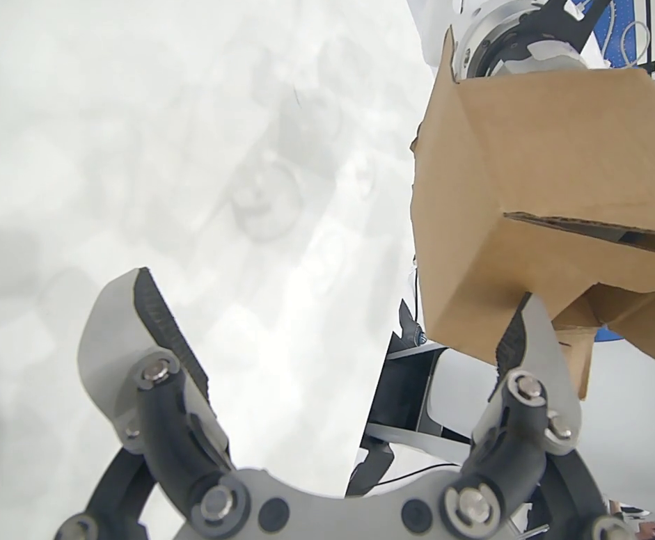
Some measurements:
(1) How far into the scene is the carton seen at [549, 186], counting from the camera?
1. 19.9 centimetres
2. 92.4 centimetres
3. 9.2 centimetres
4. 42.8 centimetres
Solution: 3
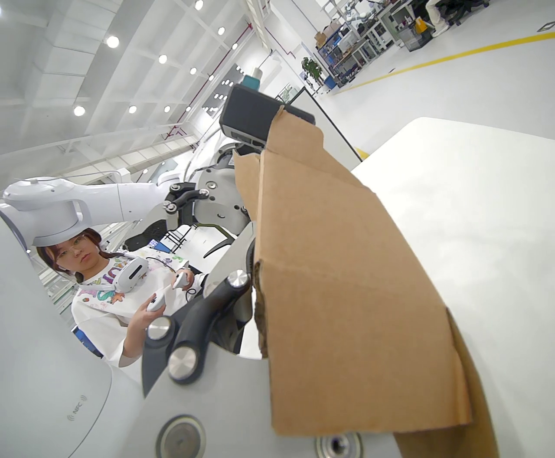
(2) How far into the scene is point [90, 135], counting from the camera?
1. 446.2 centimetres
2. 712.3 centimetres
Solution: 1
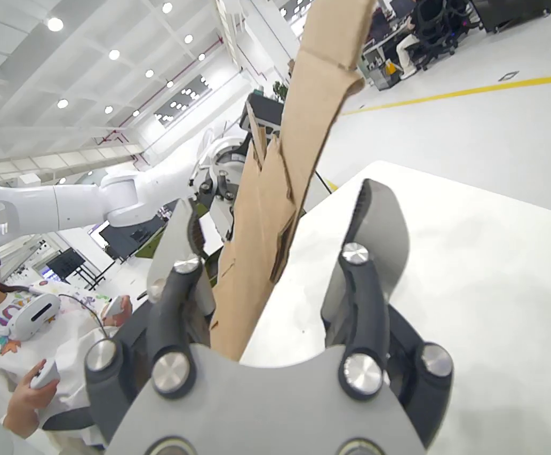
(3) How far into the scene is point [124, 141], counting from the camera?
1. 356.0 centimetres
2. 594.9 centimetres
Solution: 2
